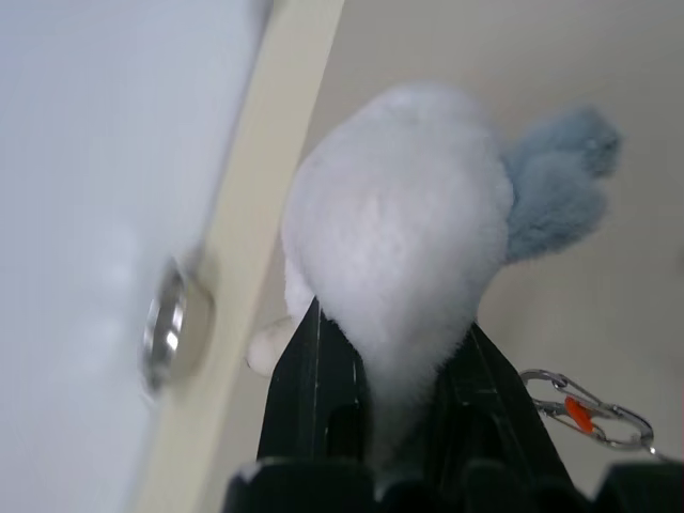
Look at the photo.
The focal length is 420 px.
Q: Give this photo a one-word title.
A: Gripped
Q: Point (331, 52) vs point (416, 221), which is nearer the lens?
A: point (416, 221)
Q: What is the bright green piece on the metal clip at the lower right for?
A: The piece is orange, not green.
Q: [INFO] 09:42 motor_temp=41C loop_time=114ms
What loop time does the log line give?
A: The log line gives a loop time of 114 ms.
Q: Is point (397, 437) at less than 1.1 inches from the camera?
A: no
Q: Point (402, 306) and point (413, 107): which one is nearer to the camera?
A: point (402, 306)
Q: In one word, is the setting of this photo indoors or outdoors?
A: Indoors
